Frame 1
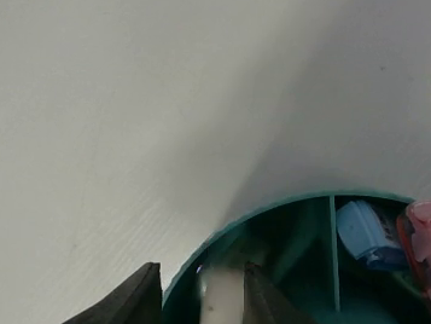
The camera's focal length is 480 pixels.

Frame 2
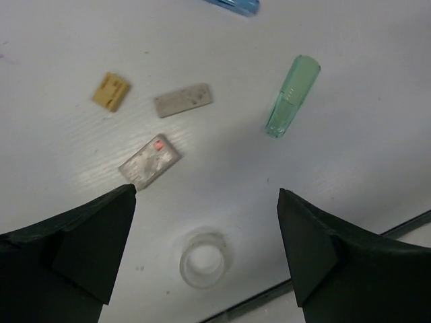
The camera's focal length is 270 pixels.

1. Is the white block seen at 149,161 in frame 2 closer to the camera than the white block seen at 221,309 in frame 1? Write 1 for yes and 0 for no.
0
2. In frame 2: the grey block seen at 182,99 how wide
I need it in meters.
0.02
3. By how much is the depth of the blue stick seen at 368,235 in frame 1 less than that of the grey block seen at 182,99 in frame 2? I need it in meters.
0.10
